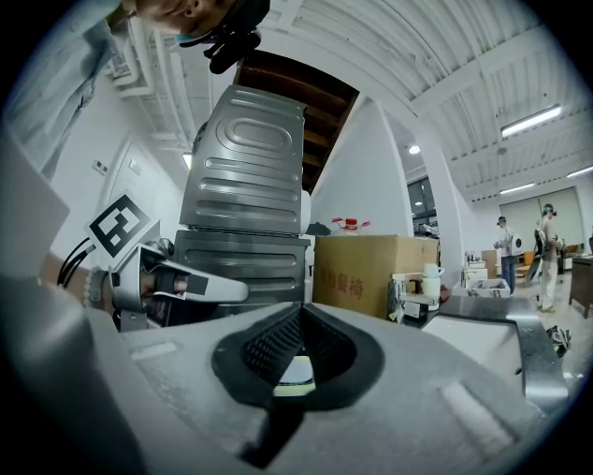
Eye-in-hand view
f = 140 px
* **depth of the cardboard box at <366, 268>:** 55 centimetres
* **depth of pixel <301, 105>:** 68 centimetres
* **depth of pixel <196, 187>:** 46 centimetres
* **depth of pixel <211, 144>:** 48 centimetres
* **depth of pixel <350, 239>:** 63 centimetres
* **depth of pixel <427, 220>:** 329 centimetres
